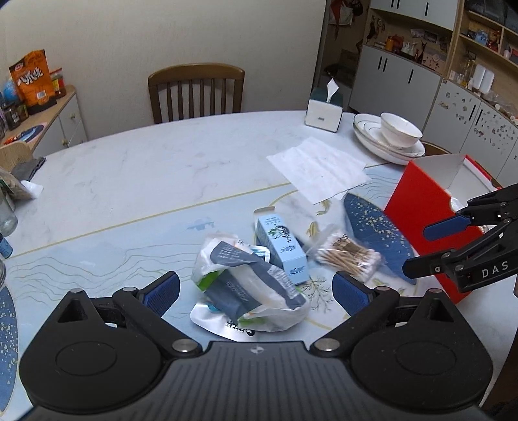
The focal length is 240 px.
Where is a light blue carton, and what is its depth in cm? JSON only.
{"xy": [282, 249], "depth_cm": 25.3}
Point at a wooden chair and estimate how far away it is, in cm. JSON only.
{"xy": [196, 72], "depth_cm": 88.8}
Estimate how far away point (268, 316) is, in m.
0.179
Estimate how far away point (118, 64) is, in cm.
71.9
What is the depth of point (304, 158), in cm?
43.5
